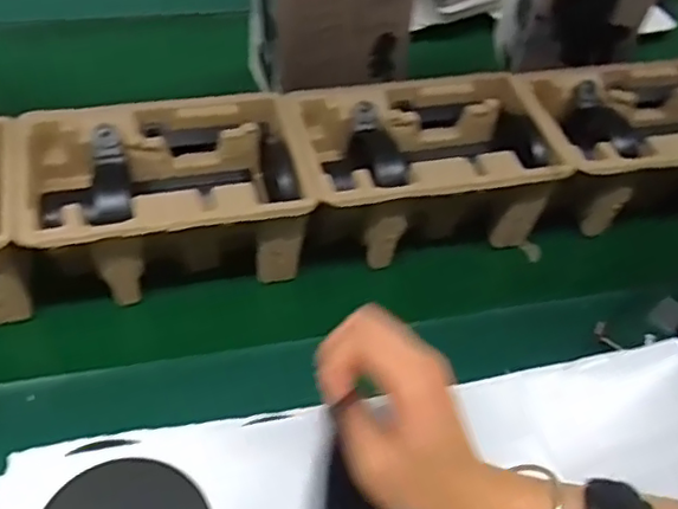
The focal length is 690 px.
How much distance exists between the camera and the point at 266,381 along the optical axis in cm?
56.0

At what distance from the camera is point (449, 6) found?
0.88 meters

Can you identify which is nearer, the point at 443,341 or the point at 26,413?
the point at 26,413

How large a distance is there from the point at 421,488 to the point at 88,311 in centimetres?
37.6

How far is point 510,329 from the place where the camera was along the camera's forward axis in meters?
0.64

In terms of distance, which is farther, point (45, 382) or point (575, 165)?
point (575, 165)

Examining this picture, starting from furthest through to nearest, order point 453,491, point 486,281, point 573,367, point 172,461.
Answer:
point 486,281
point 573,367
point 172,461
point 453,491

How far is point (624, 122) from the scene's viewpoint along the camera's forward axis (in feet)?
2.14

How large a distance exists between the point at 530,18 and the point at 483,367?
38.1 centimetres

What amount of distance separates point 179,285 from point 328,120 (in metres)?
0.20

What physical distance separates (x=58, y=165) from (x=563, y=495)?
475 millimetres

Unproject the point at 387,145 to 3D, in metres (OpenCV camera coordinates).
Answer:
(0.041, -0.091, 0.590)

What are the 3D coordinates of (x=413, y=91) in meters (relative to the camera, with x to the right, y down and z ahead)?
(0.069, -0.151, 0.659)

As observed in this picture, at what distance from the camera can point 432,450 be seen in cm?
34.2

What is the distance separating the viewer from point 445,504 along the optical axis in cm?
34.5

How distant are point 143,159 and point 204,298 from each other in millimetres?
142

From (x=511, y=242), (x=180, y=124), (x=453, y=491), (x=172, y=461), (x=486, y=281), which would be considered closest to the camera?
(x=453, y=491)

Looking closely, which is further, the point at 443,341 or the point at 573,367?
the point at 443,341

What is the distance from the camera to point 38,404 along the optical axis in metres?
0.53

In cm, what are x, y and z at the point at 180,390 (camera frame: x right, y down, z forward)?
(-12.9, 11.0, 55.6)

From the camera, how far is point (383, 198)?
56.4 cm

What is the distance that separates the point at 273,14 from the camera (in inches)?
27.50

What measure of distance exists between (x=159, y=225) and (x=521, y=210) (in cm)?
31.6
